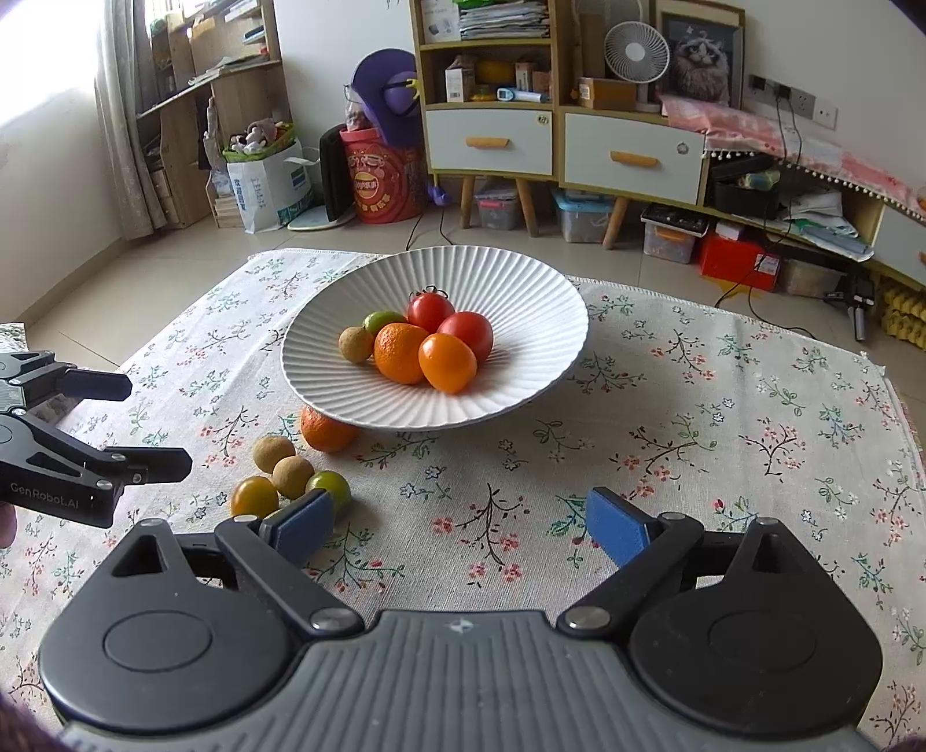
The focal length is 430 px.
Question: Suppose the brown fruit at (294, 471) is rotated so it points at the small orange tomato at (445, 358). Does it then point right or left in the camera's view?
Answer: right

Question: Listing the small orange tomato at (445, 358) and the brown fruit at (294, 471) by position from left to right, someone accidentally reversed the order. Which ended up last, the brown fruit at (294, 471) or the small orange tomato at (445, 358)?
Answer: the brown fruit

